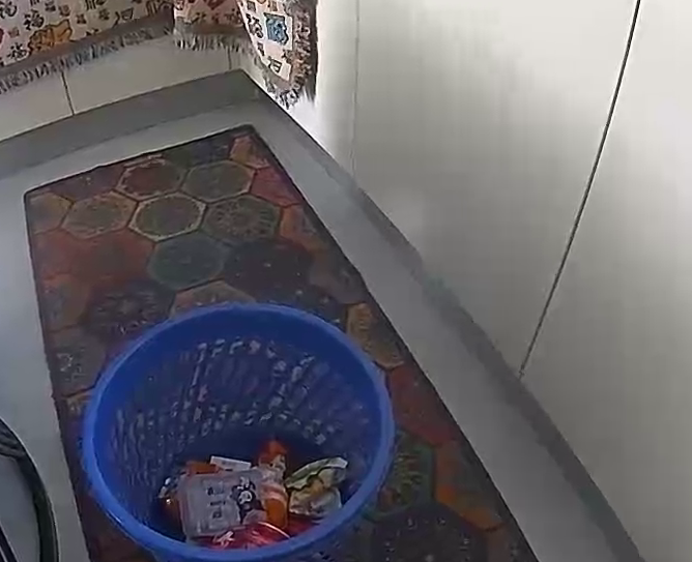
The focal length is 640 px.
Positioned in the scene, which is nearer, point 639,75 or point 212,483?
point 639,75

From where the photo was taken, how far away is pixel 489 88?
63.2 centimetres

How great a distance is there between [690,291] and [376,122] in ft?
1.67

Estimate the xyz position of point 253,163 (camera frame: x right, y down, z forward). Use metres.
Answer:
(-0.172, -0.230, 1.212)

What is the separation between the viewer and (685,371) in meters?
0.49

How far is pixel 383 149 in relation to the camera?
87.5 cm

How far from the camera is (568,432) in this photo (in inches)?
26.14

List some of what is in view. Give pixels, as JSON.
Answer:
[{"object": "blue basket", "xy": [236, 457]}]

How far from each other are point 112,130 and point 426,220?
2.438ft

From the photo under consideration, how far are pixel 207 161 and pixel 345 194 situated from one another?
28.5 cm

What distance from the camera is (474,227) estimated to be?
73.9 centimetres

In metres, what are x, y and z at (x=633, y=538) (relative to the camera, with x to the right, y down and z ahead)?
(0.313, 0.251, 0.585)

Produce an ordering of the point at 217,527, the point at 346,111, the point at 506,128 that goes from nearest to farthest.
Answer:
the point at 217,527 < the point at 506,128 < the point at 346,111

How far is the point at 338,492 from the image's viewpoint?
2.060 ft

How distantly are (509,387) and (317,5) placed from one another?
23.77 inches

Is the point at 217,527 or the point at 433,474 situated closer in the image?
the point at 217,527

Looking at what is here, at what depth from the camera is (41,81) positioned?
108.1 cm

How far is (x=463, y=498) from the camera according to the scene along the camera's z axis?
0.71 m
